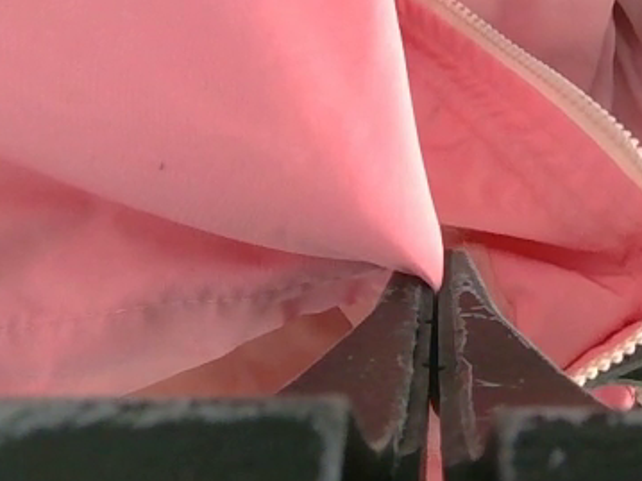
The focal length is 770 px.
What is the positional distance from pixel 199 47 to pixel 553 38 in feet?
0.65

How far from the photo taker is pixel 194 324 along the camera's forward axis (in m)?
0.22

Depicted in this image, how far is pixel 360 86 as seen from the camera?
0.498 ft

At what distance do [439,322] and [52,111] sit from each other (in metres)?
0.13

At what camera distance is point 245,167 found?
0.17 metres

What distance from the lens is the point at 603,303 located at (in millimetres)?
179

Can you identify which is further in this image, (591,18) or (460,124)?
(591,18)

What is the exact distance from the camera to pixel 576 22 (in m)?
0.33

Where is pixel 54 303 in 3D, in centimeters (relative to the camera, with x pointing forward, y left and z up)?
(23.0, 7.2, -1.7)

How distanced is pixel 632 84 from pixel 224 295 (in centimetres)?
26.4

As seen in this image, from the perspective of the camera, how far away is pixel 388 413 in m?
0.08

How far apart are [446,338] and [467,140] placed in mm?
95

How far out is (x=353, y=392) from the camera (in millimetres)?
83

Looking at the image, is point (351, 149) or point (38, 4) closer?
point (351, 149)

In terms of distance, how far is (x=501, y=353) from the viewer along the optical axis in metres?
0.09

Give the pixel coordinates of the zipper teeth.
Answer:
[546,75]

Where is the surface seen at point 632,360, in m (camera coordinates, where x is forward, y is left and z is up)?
(0.200, -0.084, -0.033)

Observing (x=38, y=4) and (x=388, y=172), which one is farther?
(x=38, y=4)
